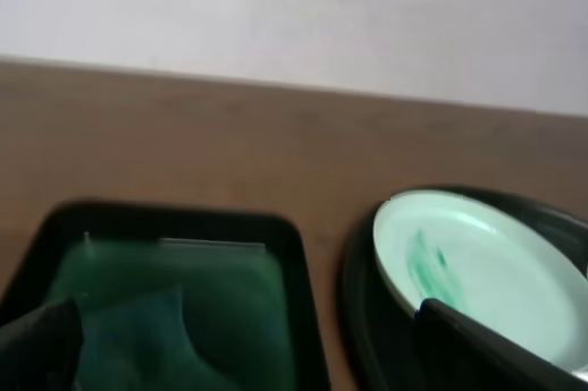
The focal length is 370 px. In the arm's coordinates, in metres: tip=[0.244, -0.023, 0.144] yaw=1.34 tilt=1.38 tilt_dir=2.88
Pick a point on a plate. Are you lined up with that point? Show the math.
Plate: at (483, 283)
Going straight down, the gripper lands: below the picture
Error right in the picture: about 0.225 m
Error up in the picture: about 0.144 m
Picture right, in the arm's axes = (cos(yaw), sin(yaw)) = (cos(1.34), sin(1.34)) = (0.229, 0.973)
Picture up, in the arm's axes = (-sin(yaw), cos(yaw)) = (-0.973, 0.229)
Move = error right * picture right + error up * picture up = 0.225 * (0.229, 0.973) + 0.144 * (-0.973, 0.229) = (-0.089, 0.252) m
Goal = tip + move = (0.244, -0.023) + (-0.089, 0.252) = (0.155, 0.229) m
Distance to move = sqrt((-0.089)^2 + 0.252^2) = 0.267 m
Lined up (within 0.02 m)? 0.267 >= 0.02, so no
